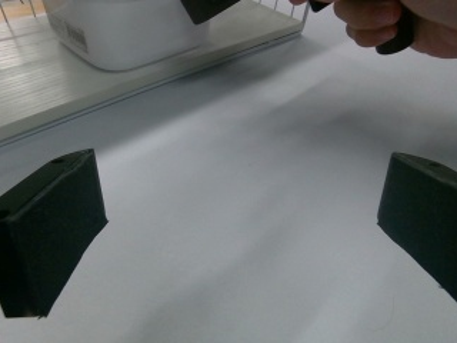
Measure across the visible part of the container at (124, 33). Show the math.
True size ≈ 12.3 cm
Opposite edges: (57, 35), (206, 35)
Size in pixels = 206 - 57 = 149 px
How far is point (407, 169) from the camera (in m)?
0.085
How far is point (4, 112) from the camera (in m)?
0.199
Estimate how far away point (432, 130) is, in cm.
25.6
